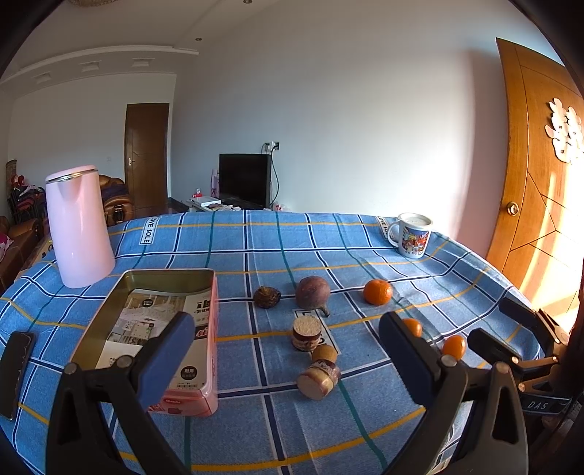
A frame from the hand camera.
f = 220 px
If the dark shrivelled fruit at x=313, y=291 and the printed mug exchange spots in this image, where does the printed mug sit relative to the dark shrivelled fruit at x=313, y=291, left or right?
left
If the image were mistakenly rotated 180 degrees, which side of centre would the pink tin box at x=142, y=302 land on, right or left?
right
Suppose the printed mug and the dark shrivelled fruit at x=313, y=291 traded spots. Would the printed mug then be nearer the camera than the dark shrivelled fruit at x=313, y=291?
yes
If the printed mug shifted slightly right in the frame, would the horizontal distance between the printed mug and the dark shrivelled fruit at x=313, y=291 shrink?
no
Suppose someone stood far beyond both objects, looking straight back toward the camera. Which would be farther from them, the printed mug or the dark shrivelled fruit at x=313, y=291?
the dark shrivelled fruit
